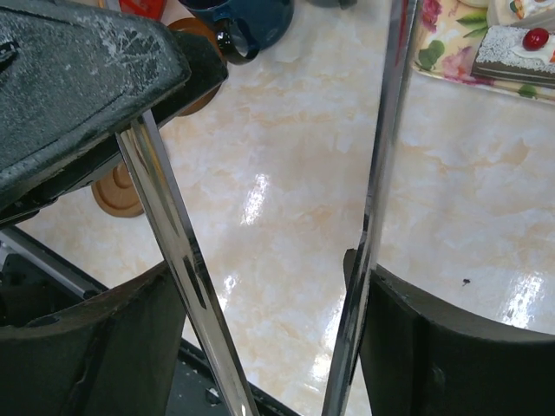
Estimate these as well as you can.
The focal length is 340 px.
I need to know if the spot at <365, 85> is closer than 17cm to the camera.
no

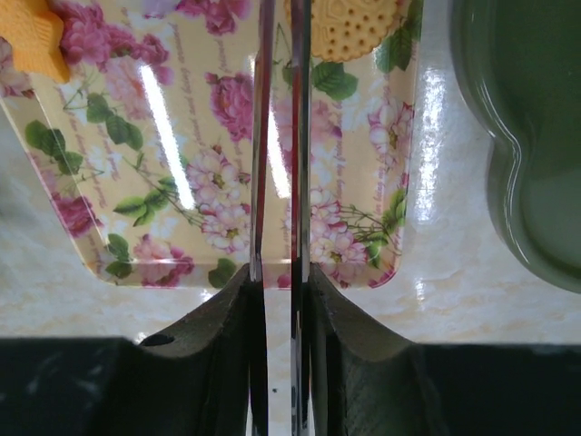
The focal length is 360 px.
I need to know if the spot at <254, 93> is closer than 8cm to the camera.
no

